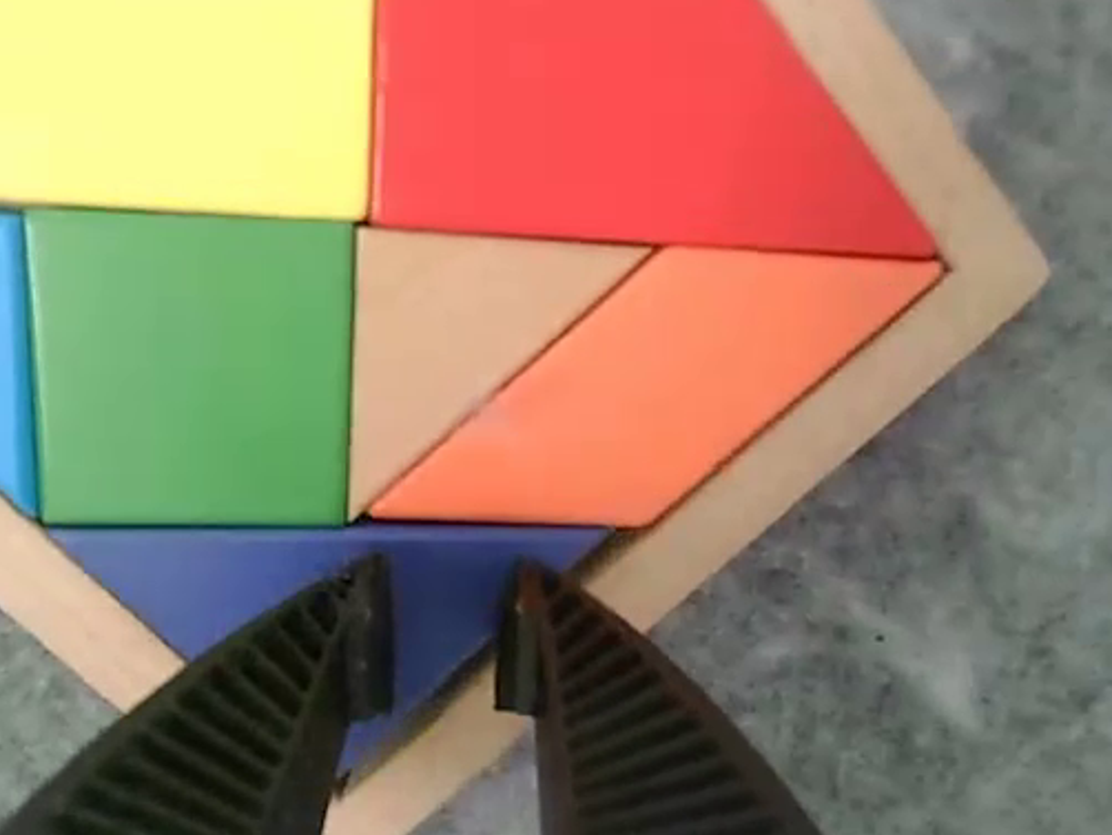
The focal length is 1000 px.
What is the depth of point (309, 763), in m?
0.100
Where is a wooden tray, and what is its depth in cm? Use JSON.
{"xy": [771, 455], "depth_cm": 12.2}
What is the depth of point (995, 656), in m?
0.138
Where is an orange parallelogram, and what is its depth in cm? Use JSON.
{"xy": [661, 386], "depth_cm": 11.8}
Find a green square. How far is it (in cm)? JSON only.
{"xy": [184, 366], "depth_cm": 11.2}
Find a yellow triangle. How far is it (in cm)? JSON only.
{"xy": [131, 56], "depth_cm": 10.4}
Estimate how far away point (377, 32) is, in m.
0.105
